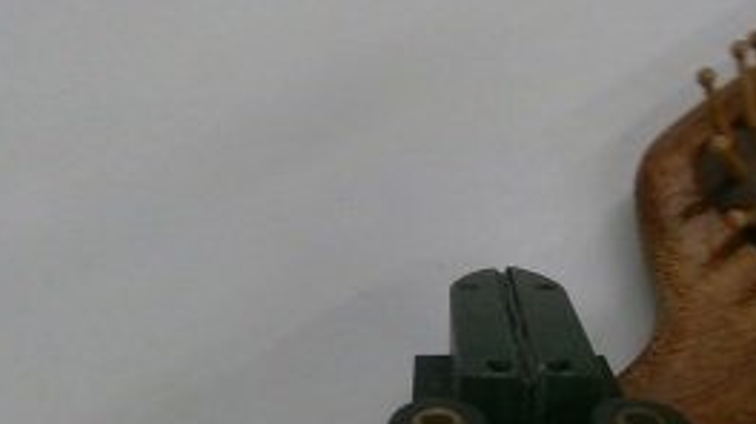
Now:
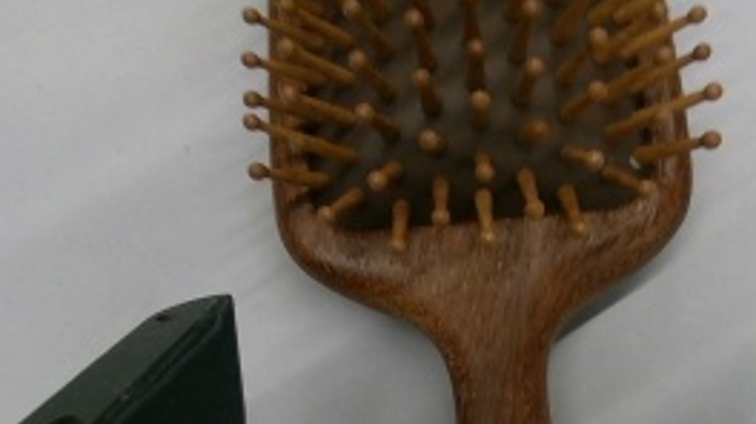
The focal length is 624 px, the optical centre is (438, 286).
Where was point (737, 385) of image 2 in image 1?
out of view
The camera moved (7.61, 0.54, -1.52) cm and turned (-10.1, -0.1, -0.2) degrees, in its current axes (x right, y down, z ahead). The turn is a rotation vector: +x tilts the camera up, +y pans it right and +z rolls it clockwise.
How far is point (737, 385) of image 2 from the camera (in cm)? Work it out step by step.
Same point in image 1: out of view, so can't triangulate
Depth ≈ 12.4 cm
